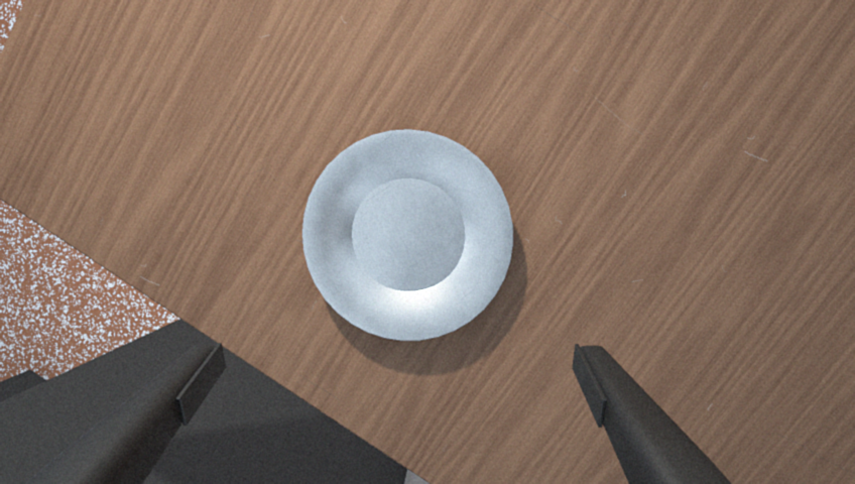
remaining stroke from the gripper tips to the plate seen at (407, 235): 8.2 inches.
the surface at (301, 213) L/R of the fingertips: Left.
end effector tip to the surface at (14, 67) distance: 15.9 inches.
gripper line to the surface at (441, 157), vertical (wrist cam): 0.4 inches up.
